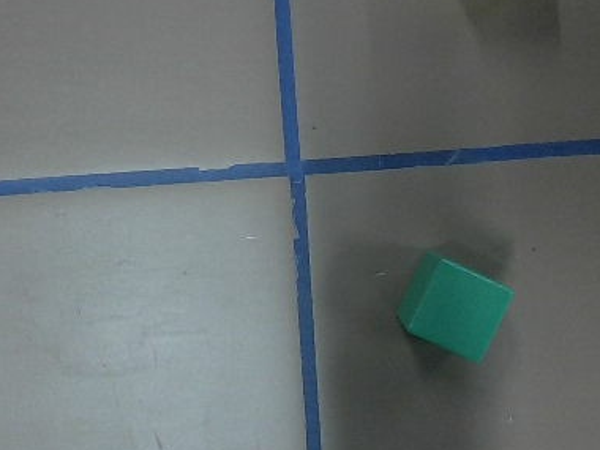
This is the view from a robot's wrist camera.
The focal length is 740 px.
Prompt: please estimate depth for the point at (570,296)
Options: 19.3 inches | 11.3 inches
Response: 19.3 inches

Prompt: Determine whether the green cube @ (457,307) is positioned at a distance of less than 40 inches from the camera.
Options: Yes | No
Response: Yes

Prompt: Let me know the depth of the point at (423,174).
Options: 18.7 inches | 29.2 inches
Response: 18.7 inches

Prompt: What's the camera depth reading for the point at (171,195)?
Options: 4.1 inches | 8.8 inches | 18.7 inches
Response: 18.7 inches

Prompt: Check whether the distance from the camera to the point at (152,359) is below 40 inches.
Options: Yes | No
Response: Yes

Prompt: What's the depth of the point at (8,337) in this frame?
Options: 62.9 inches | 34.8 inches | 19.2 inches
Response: 19.2 inches

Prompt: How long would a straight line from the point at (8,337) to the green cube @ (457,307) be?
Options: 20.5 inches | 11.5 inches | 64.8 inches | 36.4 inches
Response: 11.5 inches

